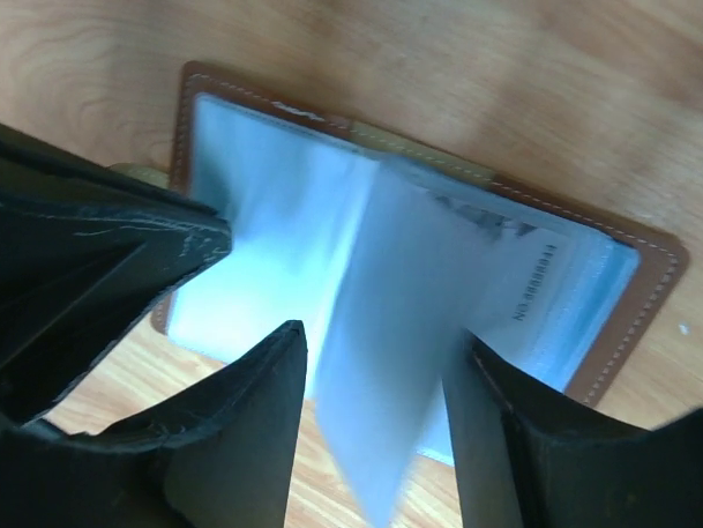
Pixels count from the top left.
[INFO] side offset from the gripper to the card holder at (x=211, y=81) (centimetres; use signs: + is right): -4.6
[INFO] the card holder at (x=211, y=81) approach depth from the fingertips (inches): 2.6
